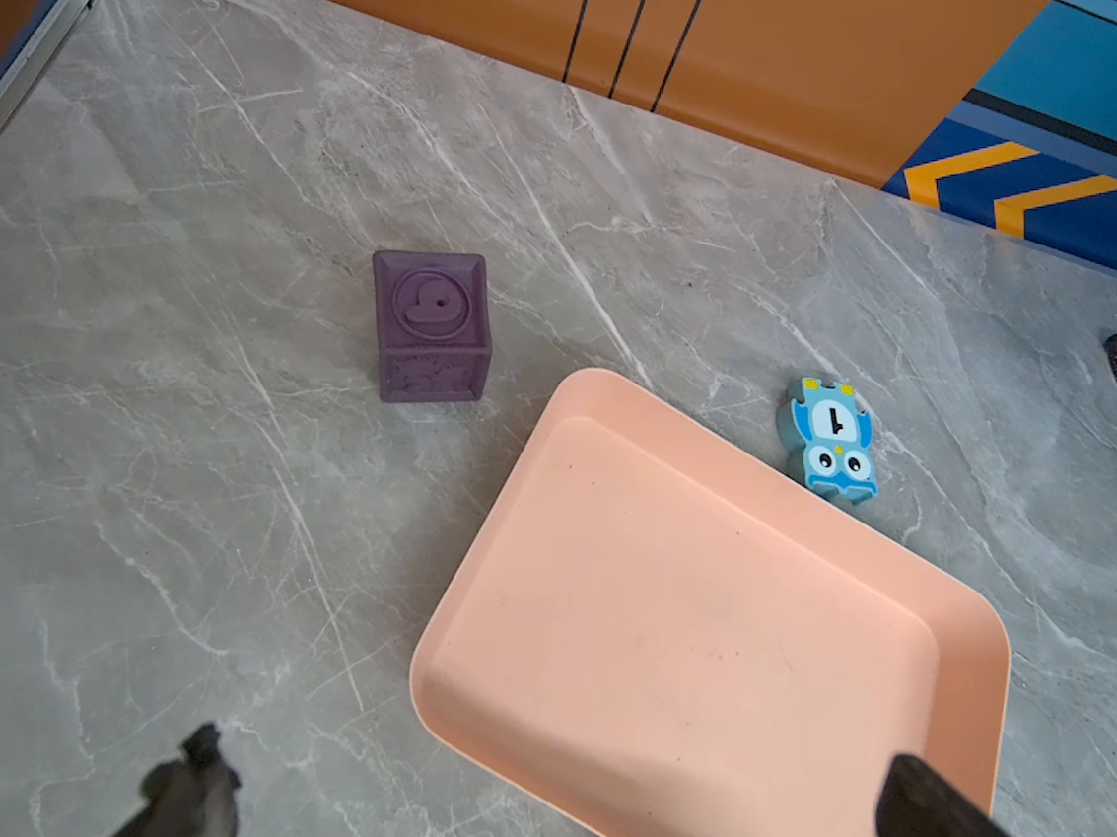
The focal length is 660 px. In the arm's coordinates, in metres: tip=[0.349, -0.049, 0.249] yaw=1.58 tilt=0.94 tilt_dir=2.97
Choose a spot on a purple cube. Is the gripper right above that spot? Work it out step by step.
Purple cube: pixel (429, 290)
Spot straight below the gripper: (437, 770)
Offset right in the image ≈ -0.025 m
Offset up in the image ≈ 0.199 m
Image right, in the arm's axes = (cos(yaw), sin(yaw)) = (cos(1.58), sin(1.58)) = (-0.009, 1.000)
Image up, in the arm's axes = (-sin(yaw), cos(yaw)) = (-1.000, -0.009)
Move = offset right · image right + offset up · image up = -0.025 · (-0.009, 1.000) + 0.199 · (-1.000, -0.009) = (-0.199, -0.027) m
Goal = tip + move = (0.349, -0.049) + (-0.199, -0.027) = (0.150, -0.076) m
Length of the move = √((-0.199)² + (-0.027)²) = 0.201 m
Lined up (within 0.02 m)? 0.201 ≥ 0.02, so no
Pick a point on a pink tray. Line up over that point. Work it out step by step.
Pink tray: pixel (692, 652)
Spot straight below the gripper: (437, 770)
Offset right in the image ≈ 0.125 m
Offset up in the image ≈ 0.051 m
Image right, in the arm's axes = (cos(yaw), sin(yaw)) = (cos(1.58), sin(1.58)) = (-0.009, 1.000)
Image up, in the arm's axes = (-sin(yaw), cos(yaw)) = (-1.000, -0.009)
Move = offset right · image right + offset up · image up = 0.125 · (-0.009, 1.000) + 0.051 · (-1.000, -0.009) = (-0.052, 0.125) m
Goal = tip + move = (0.349, -0.049) + (-0.052, 0.125) = (0.297, 0.076) m
Length of the move = √((-0.052)² + 0.125²) = 0.135 m
Lined up to begin with (within 0.02 m)? 0.135 ≥ 0.02, so no
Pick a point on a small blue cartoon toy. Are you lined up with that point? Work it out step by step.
Small blue cartoon toy: pixel (823, 421)
Spot straight below the gripper: (437, 770)
Offset right in the image ≈ 0.212 m
Offset up in the image ≈ 0.174 m
Image right, in the arm's axes = (cos(yaw), sin(yaw)) = (cos(1.58), sin(1.58)) = (-0.009, 1.000)
Image up, in the arm's axes = (-sin(yaw), cos(yaw)) = (-1.000, -0.009)
Move = offset right · image right + offset up · image up = 0.212 · (-0.009, 1.000) + 0.174 · (-1.000, -0.009) = (-0.176, 0.210) m
Goal = tip + move = (0.349, -0.049) + (-0.176, 0.210) = (0.173, 0.161) m
Length of the move = √((-0.176)² + 0.210²) = 0.274 m
Lined up (within 0.02 m)? 0.274 ≥ 0.02, so no
